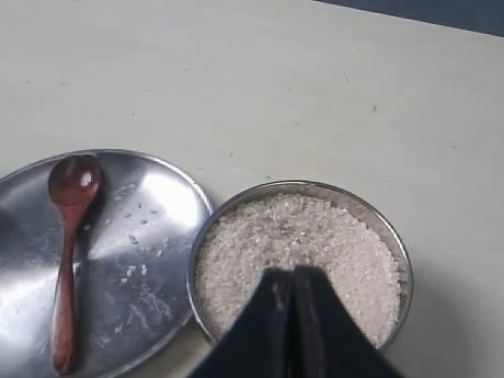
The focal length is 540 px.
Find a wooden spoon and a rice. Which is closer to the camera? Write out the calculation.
Wooden spoon: at (76, 175), depth ≈ 43.7 cm
Rice: at (283, 230), depth ≈ 36.7 cm
Compare the depths: 36.7 < 43.7
Answer: rice
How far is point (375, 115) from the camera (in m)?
0.53
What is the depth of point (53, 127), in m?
0.50
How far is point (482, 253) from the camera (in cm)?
42.7
